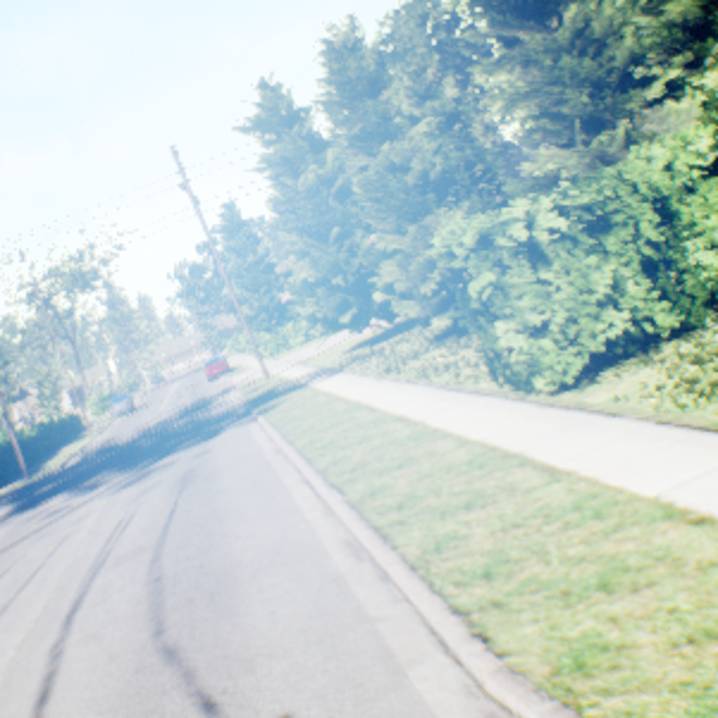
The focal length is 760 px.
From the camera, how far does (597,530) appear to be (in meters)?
6.92

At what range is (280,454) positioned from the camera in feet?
53.8

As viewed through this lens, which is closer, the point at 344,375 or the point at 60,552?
the point at 60,552

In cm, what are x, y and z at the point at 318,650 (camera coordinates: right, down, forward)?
(-42, 230, 690)

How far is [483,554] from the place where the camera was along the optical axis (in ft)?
23.8

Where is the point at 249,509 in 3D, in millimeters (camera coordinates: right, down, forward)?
(-1838, 2289, 12655)

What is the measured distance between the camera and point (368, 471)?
11.6 meters

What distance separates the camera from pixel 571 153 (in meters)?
19.0

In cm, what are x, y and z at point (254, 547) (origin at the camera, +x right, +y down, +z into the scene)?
(-146, 236, 1048)

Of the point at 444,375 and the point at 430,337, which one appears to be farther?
the point at 430,337

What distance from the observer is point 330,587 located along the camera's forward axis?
8.15 m

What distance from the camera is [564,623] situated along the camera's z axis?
5.71m

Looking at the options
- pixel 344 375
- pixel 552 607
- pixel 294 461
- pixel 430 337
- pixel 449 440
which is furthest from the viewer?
pixel 430 337

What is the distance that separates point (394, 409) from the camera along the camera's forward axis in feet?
51.4

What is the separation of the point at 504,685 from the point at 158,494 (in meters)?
13.1

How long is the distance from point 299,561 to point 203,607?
117 cm

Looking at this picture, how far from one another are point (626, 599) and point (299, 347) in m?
49.3

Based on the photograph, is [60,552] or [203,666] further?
[60,552]

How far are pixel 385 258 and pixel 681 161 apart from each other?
12424 mm

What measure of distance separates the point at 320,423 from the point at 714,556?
1196 centimetres

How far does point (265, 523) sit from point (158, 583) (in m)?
1.73

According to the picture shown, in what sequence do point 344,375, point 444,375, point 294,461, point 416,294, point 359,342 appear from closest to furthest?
point 294,461 → point 444,375 → point 416,294 → point 344,375 → point 359,342

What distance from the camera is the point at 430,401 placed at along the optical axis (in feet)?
49.1
